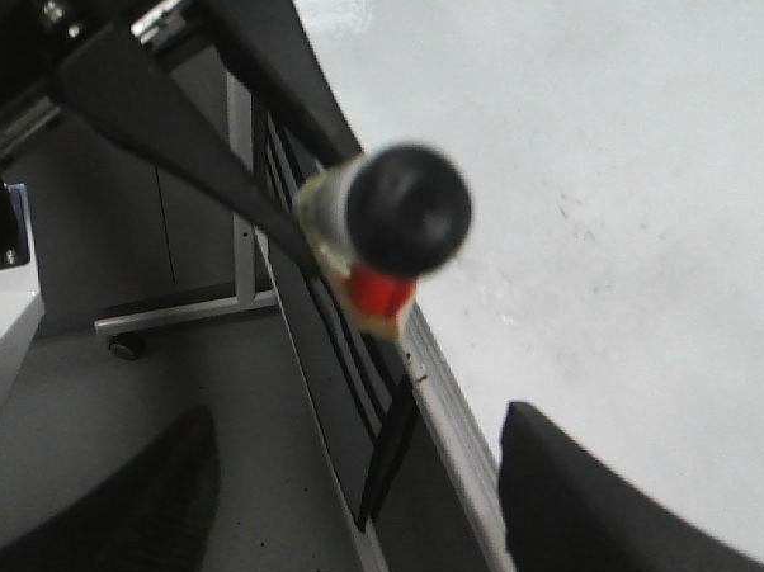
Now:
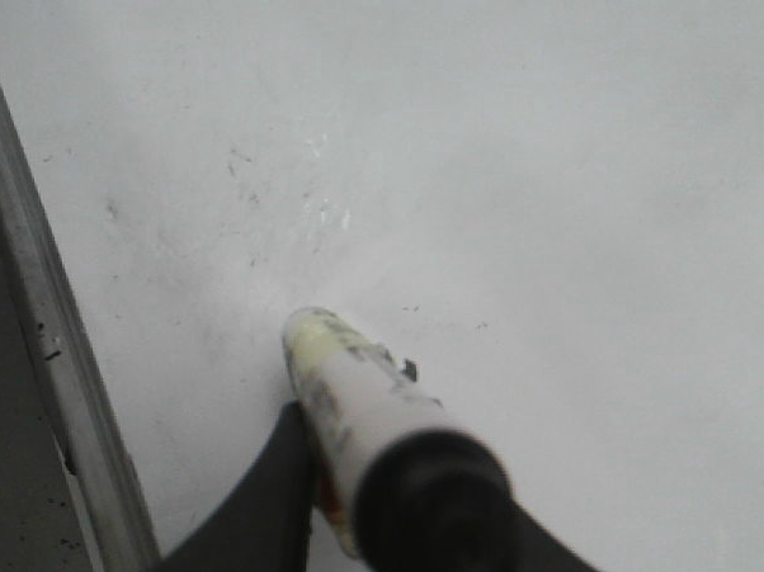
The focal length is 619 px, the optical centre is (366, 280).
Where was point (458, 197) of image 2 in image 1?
out of view
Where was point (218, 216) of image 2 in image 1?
[556, 253]
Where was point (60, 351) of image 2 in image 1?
[426, 375]
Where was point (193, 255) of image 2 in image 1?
[536, 288]
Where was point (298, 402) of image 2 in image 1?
on the gripper
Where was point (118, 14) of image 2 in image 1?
[444, 106]
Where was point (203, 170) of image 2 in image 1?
[536, 217]
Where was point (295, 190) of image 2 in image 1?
[630, 222]
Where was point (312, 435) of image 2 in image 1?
on the gripper
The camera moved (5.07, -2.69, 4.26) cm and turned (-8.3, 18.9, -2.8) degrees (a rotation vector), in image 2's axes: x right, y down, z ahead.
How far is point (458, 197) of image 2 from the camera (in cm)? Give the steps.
In image 1: out of view, so can't triangulate
Depth by eye ≈ 21.9 cm
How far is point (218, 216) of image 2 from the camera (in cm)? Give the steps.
In image 1: (556, 253)
Lens distortion: small
Without the rotation = (556, 253) rotated by (8.3, -18.9, 2.8) degrees = (350, 169)
Parallax in x = 350 − 218 = 132 px
Pixels from centre = 350 − 366 = -16 px
Depth = (focal length × move right − pixels from centre × move ahead) / parallax = (619 × 5.07 − (-16) × 4.26) / 132 = (3138.33 − (-68.16)) / 132 = 3206.49 / 132 = 24.3 cm
